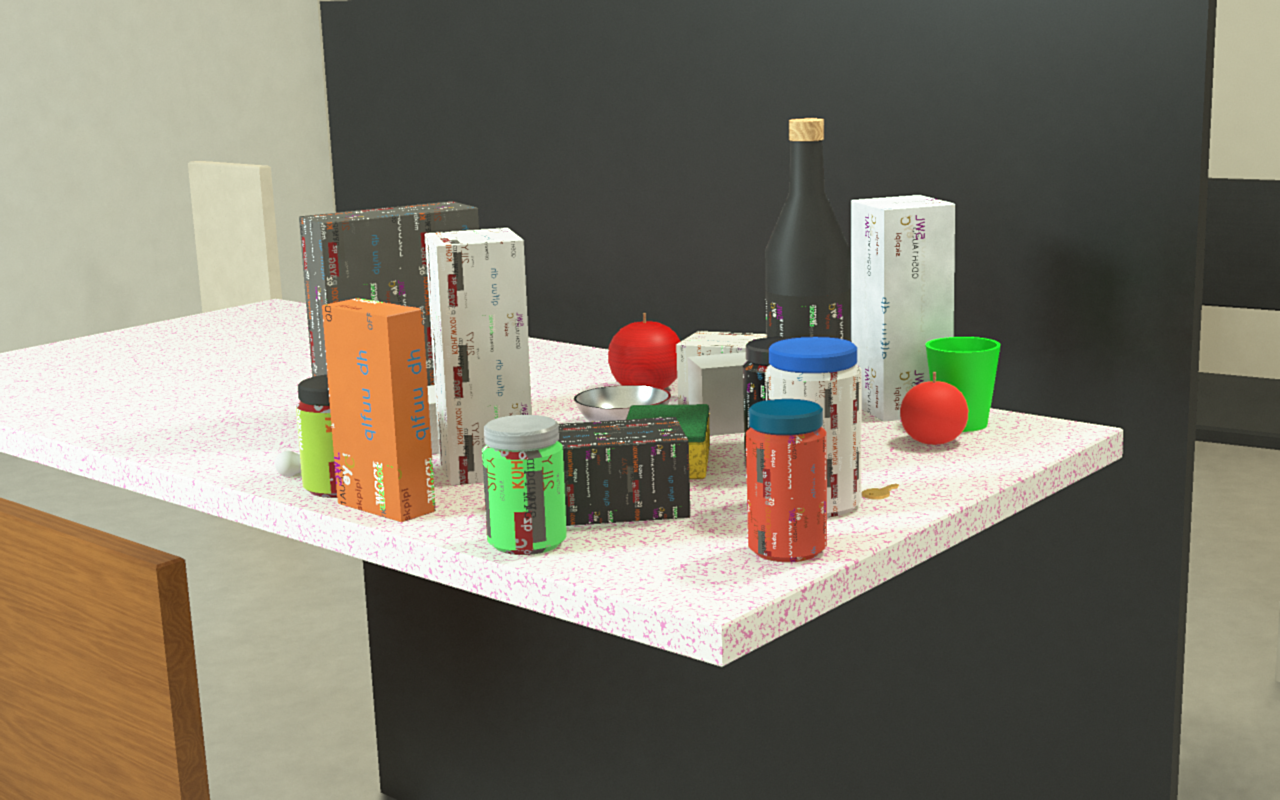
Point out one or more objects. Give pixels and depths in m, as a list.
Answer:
- jar (786, 480): 1.230 m
- cup (967, 372): 1.567 m

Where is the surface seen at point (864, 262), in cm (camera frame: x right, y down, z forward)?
(22.0, -13.5, 163.8)

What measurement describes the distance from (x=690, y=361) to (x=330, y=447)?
37.8 centimetres

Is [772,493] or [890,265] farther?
[890,265]

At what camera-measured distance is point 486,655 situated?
2464 mm

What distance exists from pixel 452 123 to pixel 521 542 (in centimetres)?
112.5

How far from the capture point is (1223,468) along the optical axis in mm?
4290

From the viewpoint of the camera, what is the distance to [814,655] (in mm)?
2055

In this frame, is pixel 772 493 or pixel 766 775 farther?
pixel 766 775

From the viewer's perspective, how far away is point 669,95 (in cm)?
202.3

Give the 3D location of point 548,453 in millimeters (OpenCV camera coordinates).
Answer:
(-69, 41, 1272)

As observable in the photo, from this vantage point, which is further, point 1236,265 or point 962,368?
point 1236,265

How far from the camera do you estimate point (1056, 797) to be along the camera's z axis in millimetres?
1869

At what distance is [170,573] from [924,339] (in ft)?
3.777

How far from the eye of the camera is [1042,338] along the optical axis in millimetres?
1763

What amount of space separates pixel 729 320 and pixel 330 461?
722mm

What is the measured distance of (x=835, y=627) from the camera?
2025 millimetres

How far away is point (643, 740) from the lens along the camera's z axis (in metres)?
2.284
